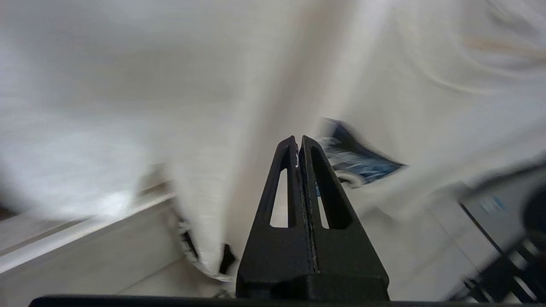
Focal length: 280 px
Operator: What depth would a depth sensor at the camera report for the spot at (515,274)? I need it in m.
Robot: The camera is 0.462 m from the spot at (515,274).
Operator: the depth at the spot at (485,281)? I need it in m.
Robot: 0.460 m.
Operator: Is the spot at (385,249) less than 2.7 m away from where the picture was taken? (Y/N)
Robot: Y
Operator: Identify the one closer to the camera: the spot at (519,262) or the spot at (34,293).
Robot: It looks like the spot at (519,262) is nearer.
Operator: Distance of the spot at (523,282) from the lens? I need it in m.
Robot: Somewhere near 0.455 m.
